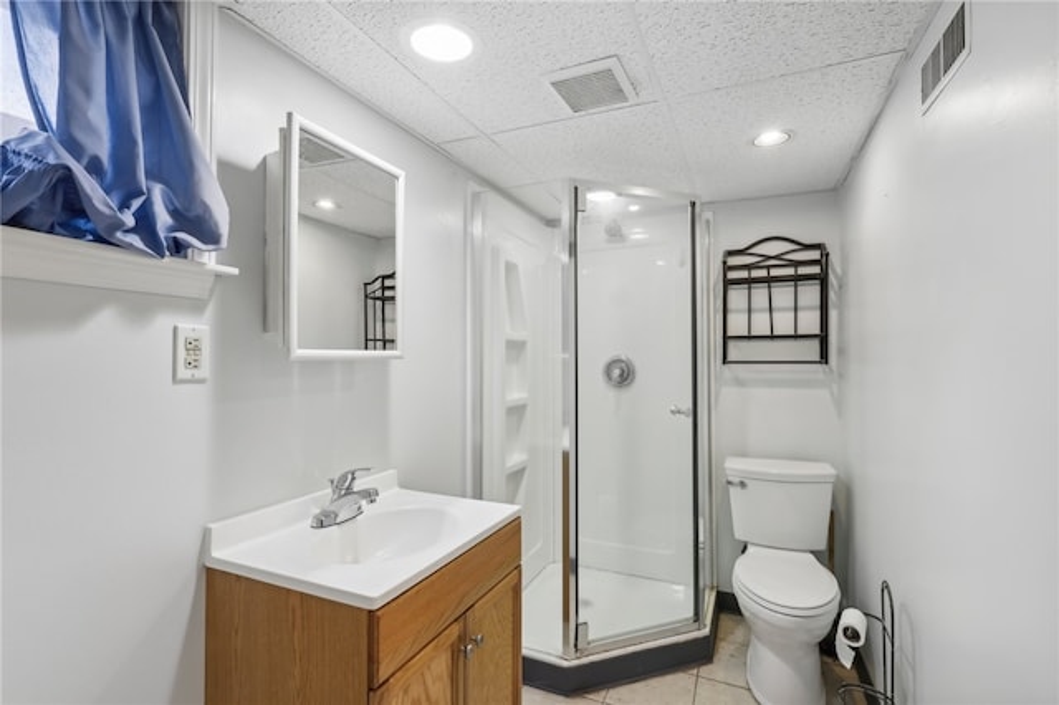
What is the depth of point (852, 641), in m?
1.705
